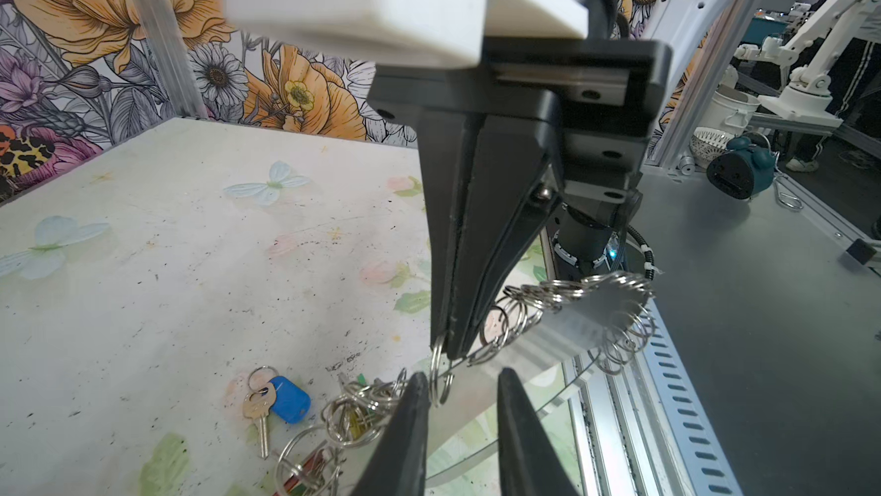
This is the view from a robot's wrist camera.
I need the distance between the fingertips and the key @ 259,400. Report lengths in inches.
about 10.9 inches

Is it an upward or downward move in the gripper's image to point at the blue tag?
down

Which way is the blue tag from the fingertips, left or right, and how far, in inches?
left by 5.5 inches

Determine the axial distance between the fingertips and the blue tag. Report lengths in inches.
about 4.7 inches

